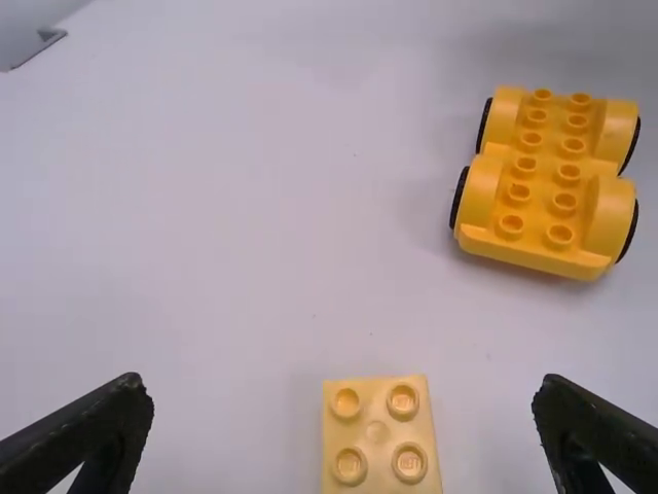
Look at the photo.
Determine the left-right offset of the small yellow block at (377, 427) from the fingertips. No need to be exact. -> 10 mm to the right
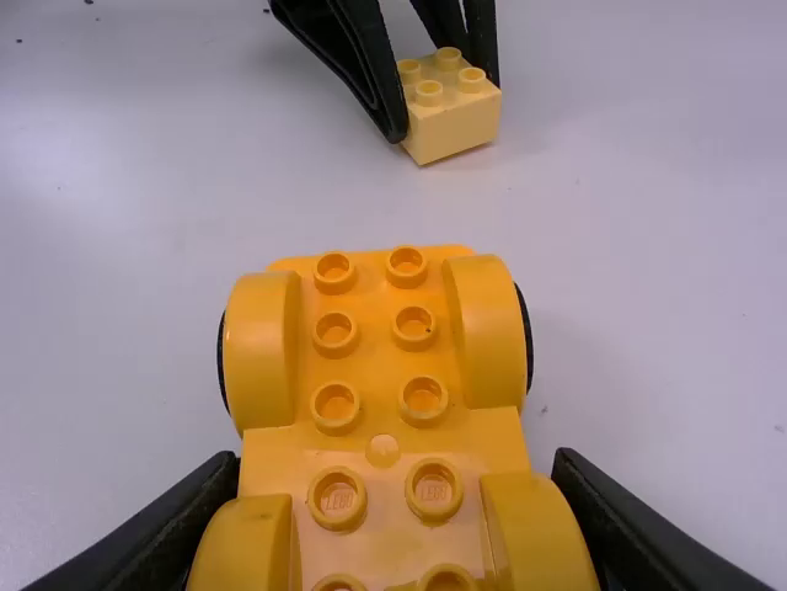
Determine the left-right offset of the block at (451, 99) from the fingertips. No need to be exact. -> 18 mm to the right
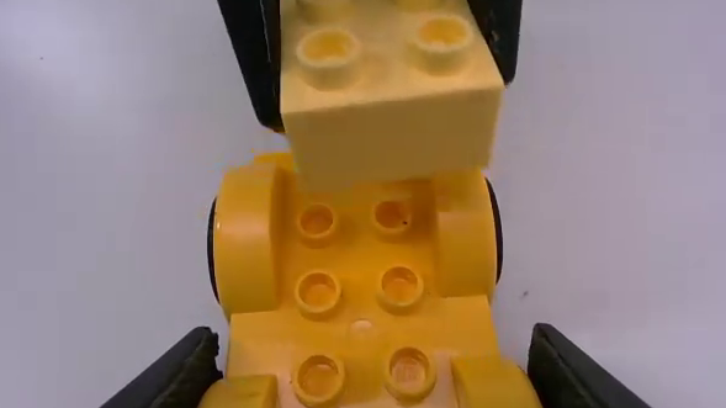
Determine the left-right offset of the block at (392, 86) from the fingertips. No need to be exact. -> 2 mm to the right
